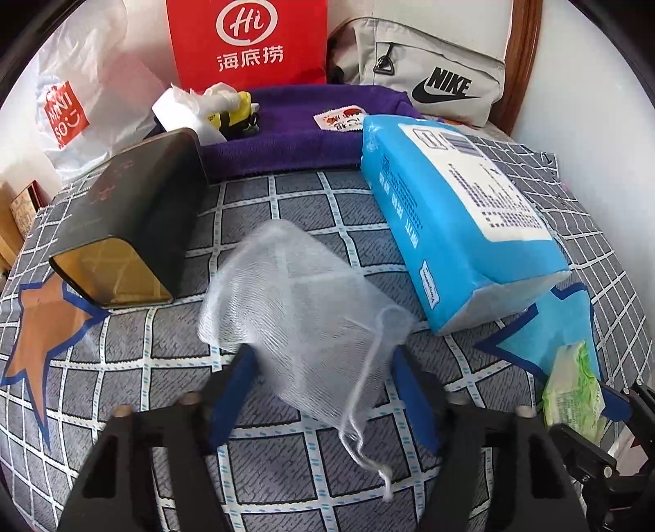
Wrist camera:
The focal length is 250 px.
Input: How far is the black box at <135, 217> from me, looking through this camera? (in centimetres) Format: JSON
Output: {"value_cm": 9.3}
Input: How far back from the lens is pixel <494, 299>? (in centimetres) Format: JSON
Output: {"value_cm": 9.2}
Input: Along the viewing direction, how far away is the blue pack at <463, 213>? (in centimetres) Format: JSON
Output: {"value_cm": 9.8}
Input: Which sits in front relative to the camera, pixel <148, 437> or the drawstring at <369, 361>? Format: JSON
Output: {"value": "pixel <148, 437>"}
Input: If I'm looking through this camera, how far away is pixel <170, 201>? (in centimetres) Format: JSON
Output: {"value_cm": 12.3}
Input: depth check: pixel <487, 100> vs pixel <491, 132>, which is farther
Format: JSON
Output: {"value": "pixel <491, 132>"}
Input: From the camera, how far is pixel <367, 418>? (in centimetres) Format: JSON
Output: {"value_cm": 10.2}
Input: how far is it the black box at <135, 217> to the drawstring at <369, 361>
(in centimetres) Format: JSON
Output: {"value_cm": 13.3}
